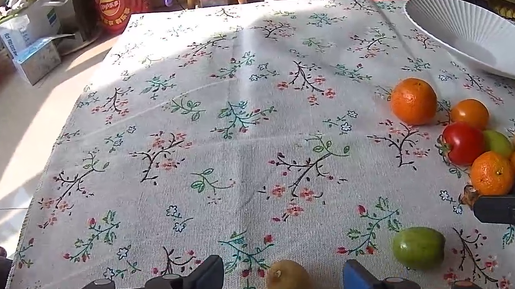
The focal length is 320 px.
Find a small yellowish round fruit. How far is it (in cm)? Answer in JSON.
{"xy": [288, 282], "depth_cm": 16.4}
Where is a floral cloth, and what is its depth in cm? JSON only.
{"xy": [244, 134], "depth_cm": 25.5}
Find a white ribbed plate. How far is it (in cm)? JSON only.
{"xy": [485, 41], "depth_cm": 34.0}
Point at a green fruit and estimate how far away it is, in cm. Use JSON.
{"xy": [417, 246], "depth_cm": 17.1}
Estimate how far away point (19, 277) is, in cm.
17.9
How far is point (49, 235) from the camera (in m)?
0.202
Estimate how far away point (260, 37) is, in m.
0.332
